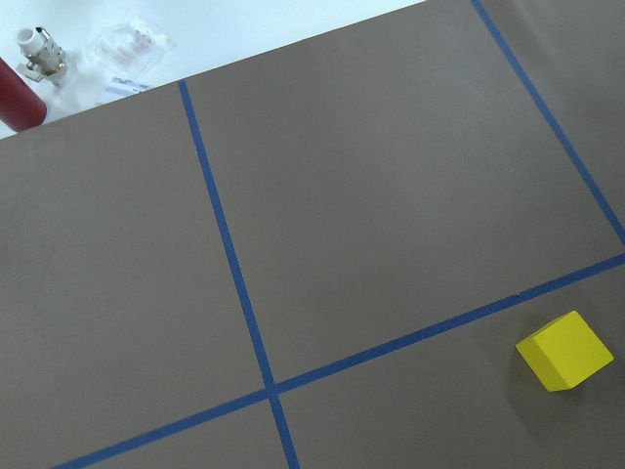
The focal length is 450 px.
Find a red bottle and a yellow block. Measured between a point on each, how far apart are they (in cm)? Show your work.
Red bottle: pixel (22, 107), depth ≈ 62.3 cm
Yellow block: pixel (562, 352), depth ≈ 39.9 cm
Offset in the image plane ≈ 68.0 cm
Depth offset = 62.3 - 39.9 = 22.4 cm
Distance = sqrt(offset in the image plane^2 + depth offset^2) = sqrt(68.0^2 + 22.4^2) = 71.6 cm
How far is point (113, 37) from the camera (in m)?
0.703
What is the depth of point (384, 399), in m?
0.441
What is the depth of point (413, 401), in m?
0.438
